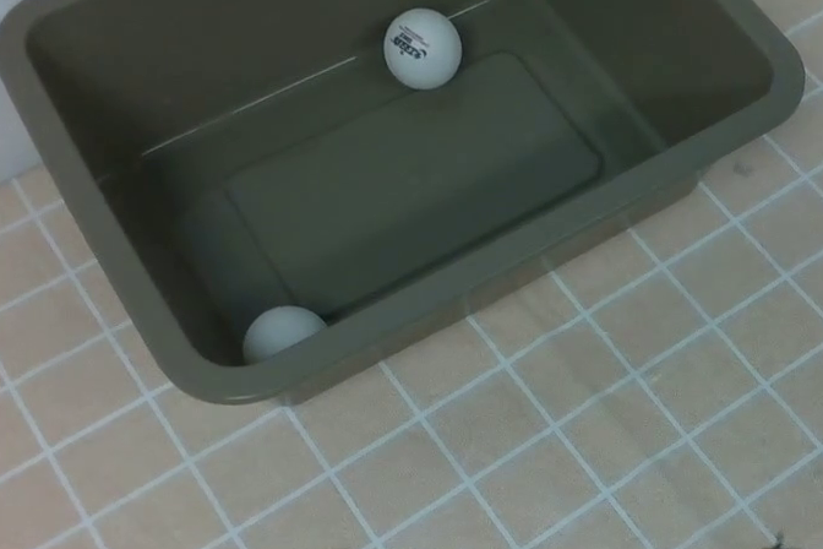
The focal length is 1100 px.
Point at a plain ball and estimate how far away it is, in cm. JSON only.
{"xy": [423, 49], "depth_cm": 56.4}
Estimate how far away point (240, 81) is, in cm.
57.1
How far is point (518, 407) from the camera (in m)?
0.515
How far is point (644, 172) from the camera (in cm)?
47.5
